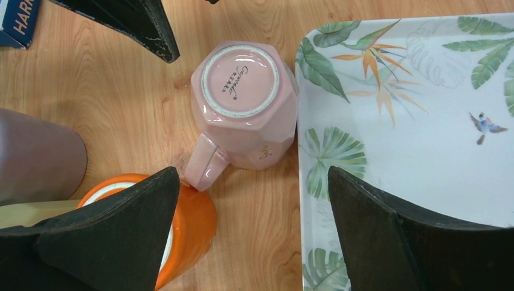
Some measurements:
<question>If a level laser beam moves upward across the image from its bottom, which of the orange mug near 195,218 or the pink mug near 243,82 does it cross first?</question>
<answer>The orange mug</answer>
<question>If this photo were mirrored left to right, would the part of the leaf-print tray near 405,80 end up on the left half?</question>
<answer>Yes</answer>
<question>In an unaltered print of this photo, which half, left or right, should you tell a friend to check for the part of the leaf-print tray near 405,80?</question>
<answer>Right</answer>
